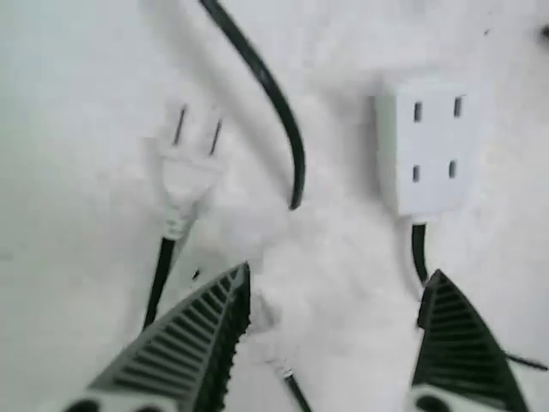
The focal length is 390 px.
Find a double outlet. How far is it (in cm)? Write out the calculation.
Location: (425, 150)
Edges: (428, 76), (428, 215)
Apparent span = 215 − 76 = 139 px
Actual span ≈ 4.7 cm
Depth = focal length × actual span / apparent span = 390 × 4.7 / 139 = 13.2 cm
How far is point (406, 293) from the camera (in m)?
0.171
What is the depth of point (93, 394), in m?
0.076
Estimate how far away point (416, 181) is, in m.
0.131
